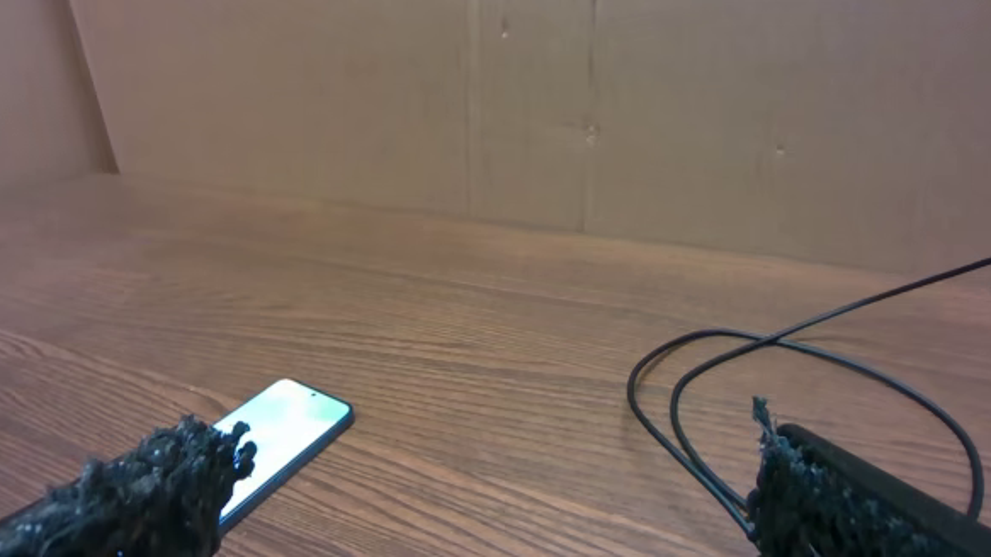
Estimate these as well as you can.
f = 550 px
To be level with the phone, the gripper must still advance 213 mm.
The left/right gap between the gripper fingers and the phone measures 136 mm left.
